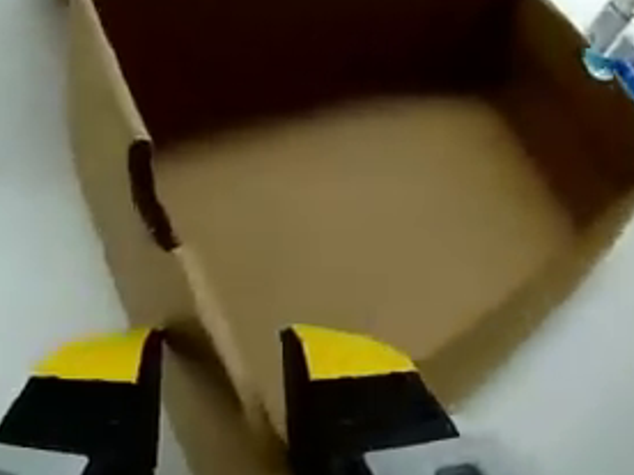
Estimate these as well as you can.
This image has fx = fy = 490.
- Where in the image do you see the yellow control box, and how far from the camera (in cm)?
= Not in the image
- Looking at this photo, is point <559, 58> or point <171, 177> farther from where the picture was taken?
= point <559, 58>
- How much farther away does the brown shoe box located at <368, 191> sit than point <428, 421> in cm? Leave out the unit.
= 14.9
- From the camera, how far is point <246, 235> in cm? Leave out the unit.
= 19.8
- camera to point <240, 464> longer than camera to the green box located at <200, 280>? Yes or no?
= No green box in view
